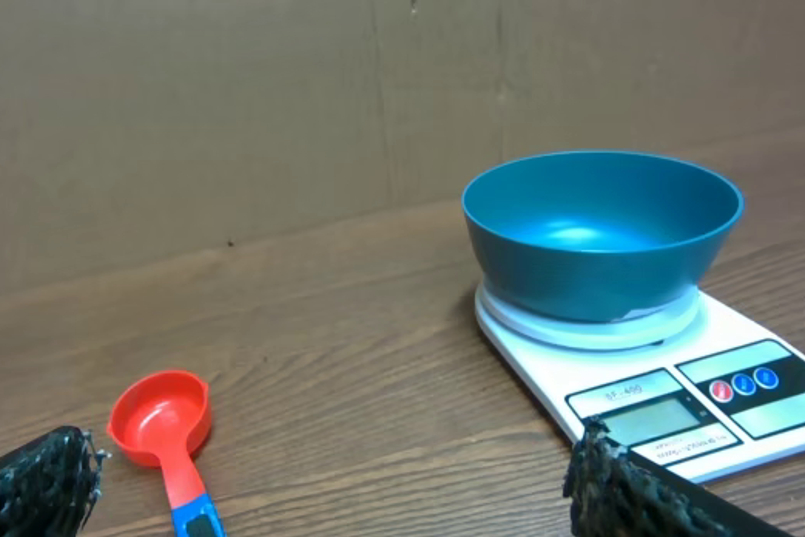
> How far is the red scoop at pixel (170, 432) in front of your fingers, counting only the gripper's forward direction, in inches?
7.1 inches.
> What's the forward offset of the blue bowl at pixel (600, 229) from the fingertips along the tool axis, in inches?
12.1 inches.
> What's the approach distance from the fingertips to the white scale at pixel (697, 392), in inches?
6.1 inches.
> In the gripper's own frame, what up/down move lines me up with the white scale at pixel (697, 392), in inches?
4.3 inches down.
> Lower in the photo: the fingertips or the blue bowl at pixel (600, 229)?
The fingertips.
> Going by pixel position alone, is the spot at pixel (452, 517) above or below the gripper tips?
Below.
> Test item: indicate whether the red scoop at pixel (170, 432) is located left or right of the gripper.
Left.
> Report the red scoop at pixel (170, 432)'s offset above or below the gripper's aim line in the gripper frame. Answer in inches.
6.4 inches down.
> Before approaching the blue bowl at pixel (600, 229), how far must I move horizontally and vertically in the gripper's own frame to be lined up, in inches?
8.4 inches to the right, then 2.7 inches down.
